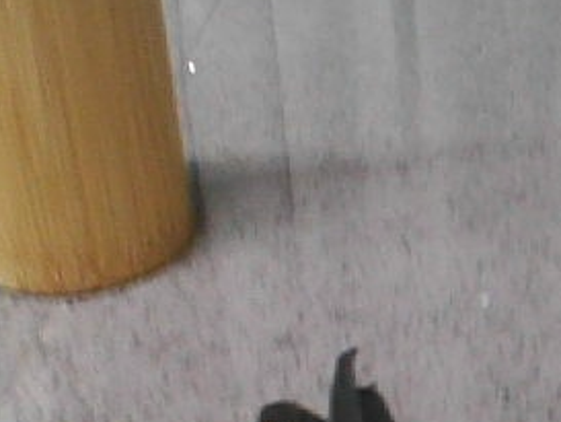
> Which is nearest the camera out of pixel 216,171 and pixel 465,301?
pixel 465,301
> From where the camera is, is pixel 29,151 the more distant one compared to pixel 229,416? (Y/N)
Y
> Pixel 116,198 is less than 800 mm from camera, true? (Y/N)
Y
> Estimate, in the real 3D scene, the distance from pixel 29,151 to pixel 216,171.
125 mm
> Based on this photo, what's the distance between pixel 46,136 and pixel 116,198?
33 mm
